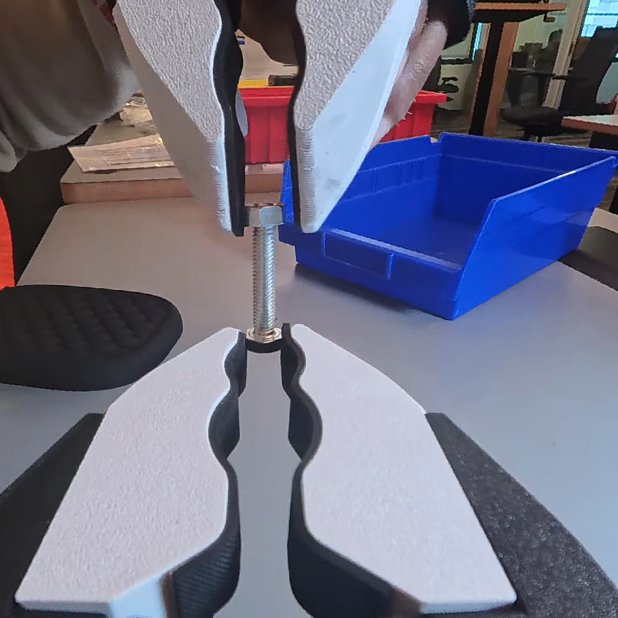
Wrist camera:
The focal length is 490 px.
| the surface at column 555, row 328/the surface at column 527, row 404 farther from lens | surface at column 555, row 328 |
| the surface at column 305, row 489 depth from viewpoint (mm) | 76 |
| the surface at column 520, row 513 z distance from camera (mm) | 75 |
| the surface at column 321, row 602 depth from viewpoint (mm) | 68 |
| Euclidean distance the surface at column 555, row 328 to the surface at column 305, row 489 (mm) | 398 |
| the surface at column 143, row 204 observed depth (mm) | 743 |
